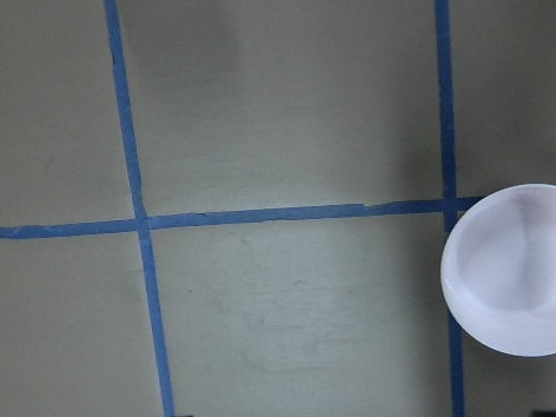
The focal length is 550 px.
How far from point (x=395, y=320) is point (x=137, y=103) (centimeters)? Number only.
26.0
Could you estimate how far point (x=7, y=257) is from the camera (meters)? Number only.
0.466
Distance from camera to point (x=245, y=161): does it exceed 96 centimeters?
no
